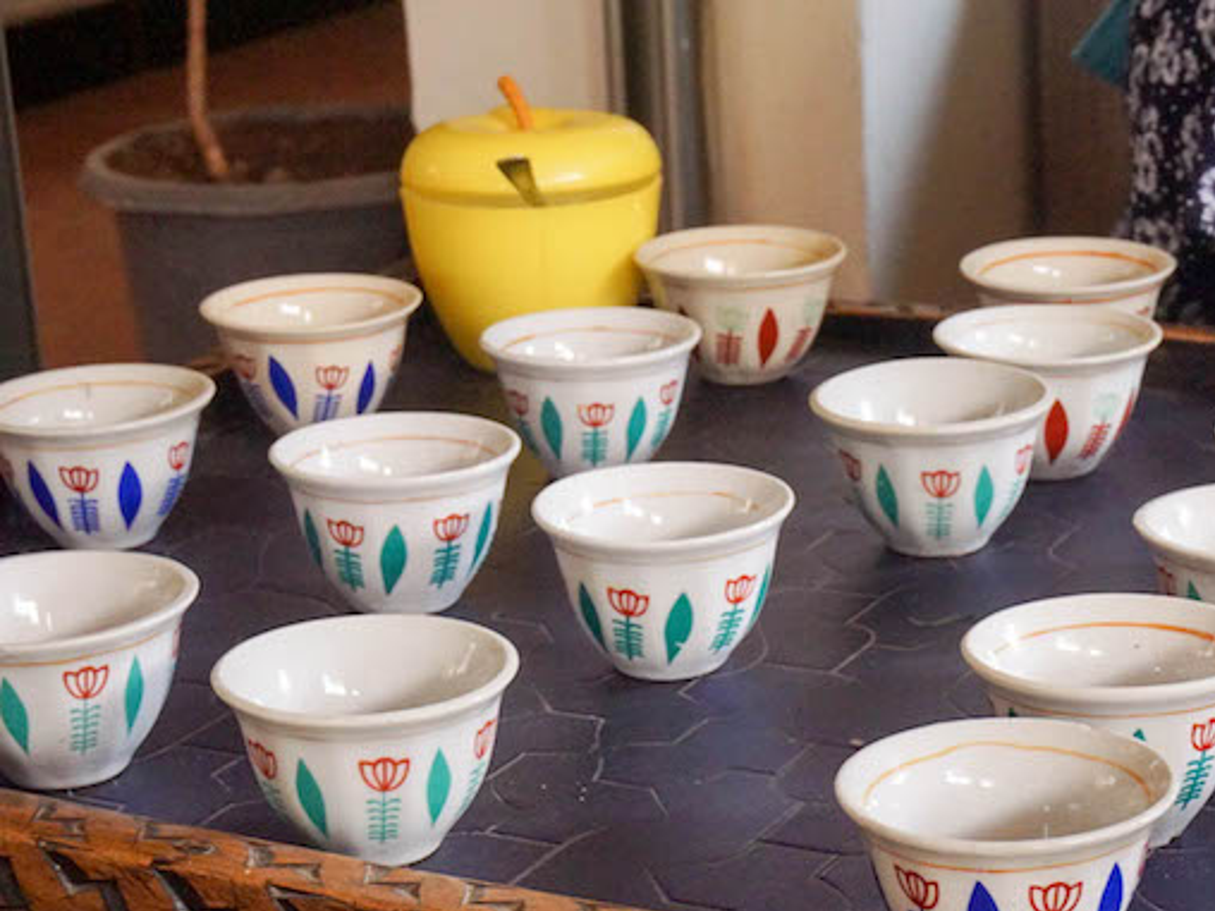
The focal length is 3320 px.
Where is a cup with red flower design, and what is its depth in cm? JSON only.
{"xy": [1008, 838], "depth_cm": 72.7}
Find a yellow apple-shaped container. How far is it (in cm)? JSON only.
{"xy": [527, 216], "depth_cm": 105.6}
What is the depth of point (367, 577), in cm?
86.3
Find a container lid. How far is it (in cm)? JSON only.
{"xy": [544, 149], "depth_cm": 106.0}
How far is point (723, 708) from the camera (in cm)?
82.2
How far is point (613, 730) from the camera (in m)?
0.814
